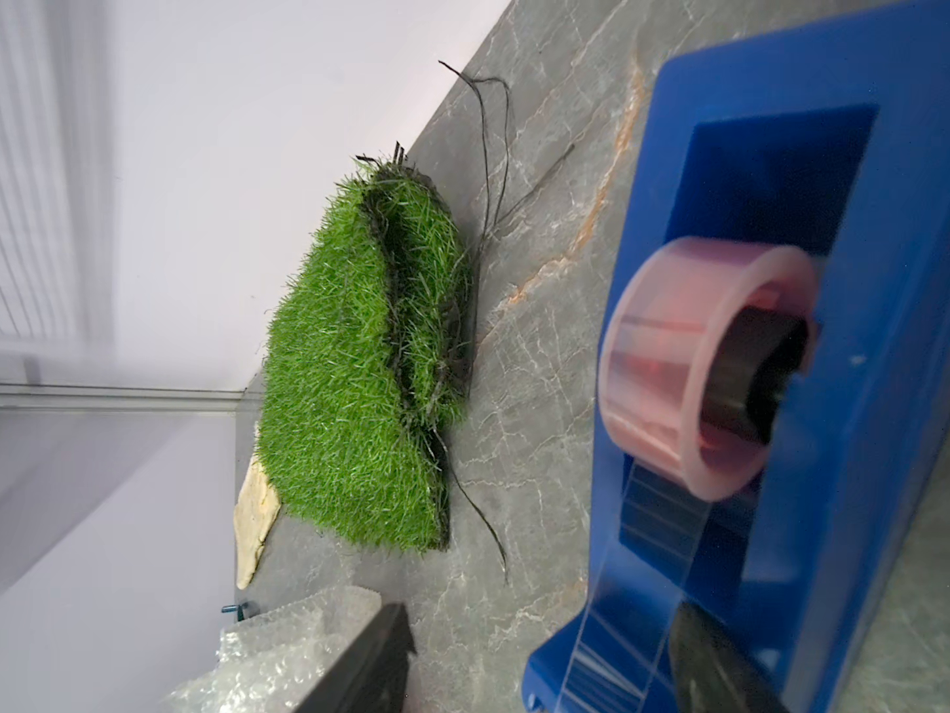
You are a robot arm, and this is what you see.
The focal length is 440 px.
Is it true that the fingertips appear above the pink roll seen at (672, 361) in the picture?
no
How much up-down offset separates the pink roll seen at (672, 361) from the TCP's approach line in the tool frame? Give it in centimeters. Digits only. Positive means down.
-5.9
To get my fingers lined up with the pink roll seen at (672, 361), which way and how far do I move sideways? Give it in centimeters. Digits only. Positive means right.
2.2
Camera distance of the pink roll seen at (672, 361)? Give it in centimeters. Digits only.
7.1
